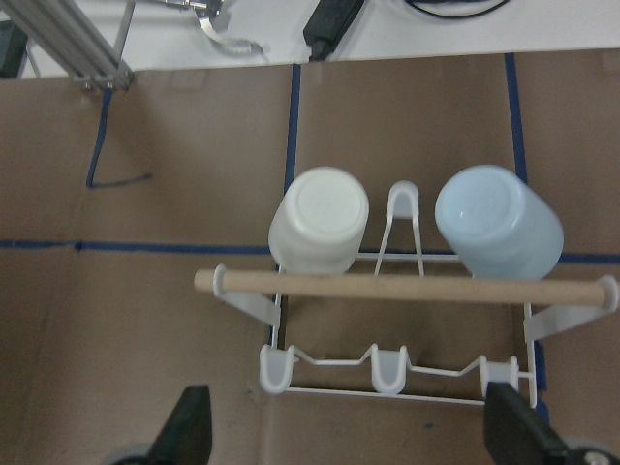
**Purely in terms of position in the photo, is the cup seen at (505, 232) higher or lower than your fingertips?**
The cup seen at (505, 232) is higher in the photo.

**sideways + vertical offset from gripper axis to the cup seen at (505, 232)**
You'd move 108 millimetres right and 44 millimetres up.

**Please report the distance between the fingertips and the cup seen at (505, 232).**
It measures 172 millimetres.

